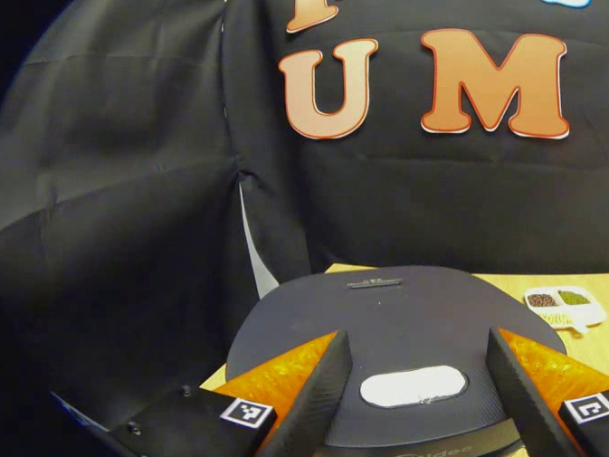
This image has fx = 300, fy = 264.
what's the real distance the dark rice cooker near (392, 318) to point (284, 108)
Roughly 834 millimetres in a straight line.
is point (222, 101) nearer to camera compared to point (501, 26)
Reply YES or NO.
NO
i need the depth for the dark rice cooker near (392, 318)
Roughly 196 millimetres from the viewpoint.
